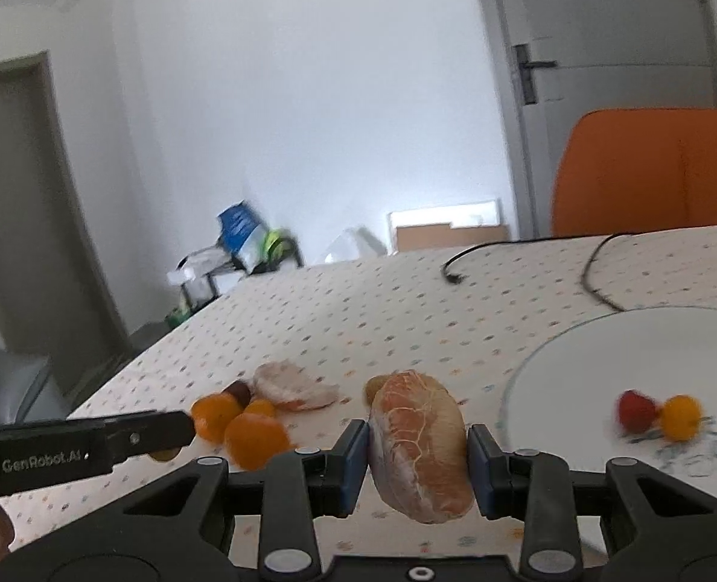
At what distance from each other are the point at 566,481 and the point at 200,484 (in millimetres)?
71

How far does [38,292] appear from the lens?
2157 millimetres

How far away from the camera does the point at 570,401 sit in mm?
227

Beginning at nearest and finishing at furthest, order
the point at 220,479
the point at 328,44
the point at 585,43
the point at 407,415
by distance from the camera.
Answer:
the point at 220,479 < the point at 407,415 < the point at 585,43 < the point at 328,44

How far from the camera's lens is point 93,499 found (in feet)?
0.91

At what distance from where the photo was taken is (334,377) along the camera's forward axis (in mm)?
359

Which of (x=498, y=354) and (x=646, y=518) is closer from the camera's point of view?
(x=646, y=518)

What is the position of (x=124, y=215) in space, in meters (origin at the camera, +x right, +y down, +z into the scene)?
(-1.397, -0.459, 2.388)

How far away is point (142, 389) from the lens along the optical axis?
429 millimetres

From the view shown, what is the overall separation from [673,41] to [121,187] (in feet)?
9.04

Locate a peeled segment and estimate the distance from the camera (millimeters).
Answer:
(420,447), 110 millimeters

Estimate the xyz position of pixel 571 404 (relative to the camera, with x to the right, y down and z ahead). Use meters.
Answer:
(0.118, 0.063, 0.227)

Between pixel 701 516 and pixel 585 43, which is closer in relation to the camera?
pixel 701 516

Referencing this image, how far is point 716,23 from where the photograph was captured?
3.331 feet

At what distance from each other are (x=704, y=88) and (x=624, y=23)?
383 millimetres

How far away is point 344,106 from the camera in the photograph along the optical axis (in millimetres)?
1761

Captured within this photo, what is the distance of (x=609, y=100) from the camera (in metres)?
1.34

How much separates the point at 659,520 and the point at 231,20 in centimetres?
224.1
